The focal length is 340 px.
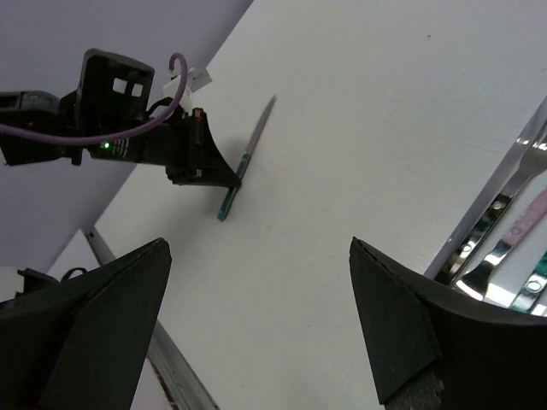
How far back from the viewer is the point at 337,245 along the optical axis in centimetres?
37.9

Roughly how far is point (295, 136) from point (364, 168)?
5.42 inches

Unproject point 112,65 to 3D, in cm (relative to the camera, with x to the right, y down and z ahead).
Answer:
(-17.2, -15.5, 35.4)

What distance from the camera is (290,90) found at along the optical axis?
0.56 meters

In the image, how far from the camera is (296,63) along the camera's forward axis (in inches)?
23.01

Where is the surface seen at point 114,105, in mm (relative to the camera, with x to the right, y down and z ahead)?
(-178, -117, 372)

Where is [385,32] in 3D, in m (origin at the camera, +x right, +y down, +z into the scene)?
(0.165, -0.263, 0.492)

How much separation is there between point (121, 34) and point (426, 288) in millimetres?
800

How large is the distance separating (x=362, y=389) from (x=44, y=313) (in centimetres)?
29.9

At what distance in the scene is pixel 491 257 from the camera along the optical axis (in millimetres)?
282

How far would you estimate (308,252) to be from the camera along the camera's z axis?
1.305 feet

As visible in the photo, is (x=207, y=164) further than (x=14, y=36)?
No

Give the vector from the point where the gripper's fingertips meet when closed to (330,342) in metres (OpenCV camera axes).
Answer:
(0.063, 0.117, 0.185)

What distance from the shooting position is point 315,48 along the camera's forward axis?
572 millimetres

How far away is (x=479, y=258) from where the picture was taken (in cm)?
28.8

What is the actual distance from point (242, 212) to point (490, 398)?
0.44 meters

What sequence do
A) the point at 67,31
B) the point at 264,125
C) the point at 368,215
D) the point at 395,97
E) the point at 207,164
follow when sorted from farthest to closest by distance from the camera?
1. the point at 67,31
2. the point at 264,125
3. the point at 207,164
4. the point at 395,97
5. the point at 368,215

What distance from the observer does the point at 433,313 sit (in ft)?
0.24

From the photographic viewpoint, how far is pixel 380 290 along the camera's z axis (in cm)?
10.8

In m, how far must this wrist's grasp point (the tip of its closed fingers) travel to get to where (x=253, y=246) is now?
0.30

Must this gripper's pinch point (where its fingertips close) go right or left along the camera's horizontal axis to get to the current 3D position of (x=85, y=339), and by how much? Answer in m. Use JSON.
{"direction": "left", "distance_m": 0.040}

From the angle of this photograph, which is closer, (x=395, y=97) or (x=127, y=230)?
(x=395, y=97)

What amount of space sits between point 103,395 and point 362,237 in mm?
310

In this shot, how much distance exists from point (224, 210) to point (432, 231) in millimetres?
294

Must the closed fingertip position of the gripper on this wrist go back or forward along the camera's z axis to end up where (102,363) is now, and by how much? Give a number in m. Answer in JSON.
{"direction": "back", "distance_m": 0.058}

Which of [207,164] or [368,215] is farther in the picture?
[207,164]

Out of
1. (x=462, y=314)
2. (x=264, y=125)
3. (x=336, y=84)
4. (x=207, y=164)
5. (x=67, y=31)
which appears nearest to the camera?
(x=462, y=314)
